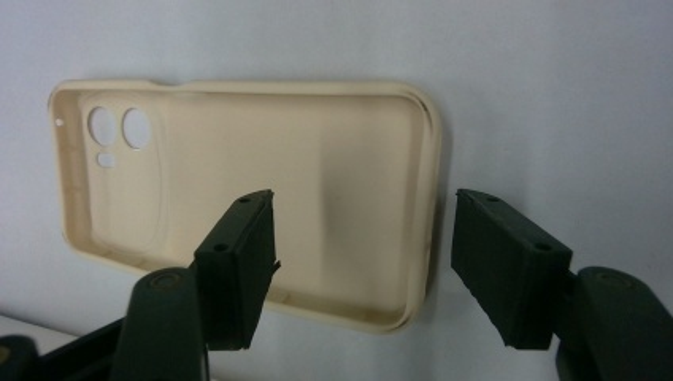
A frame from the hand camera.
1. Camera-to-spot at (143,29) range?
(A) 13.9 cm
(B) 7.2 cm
A
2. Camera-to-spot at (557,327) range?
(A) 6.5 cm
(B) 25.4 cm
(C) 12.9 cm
A
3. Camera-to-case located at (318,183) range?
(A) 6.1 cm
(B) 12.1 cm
B
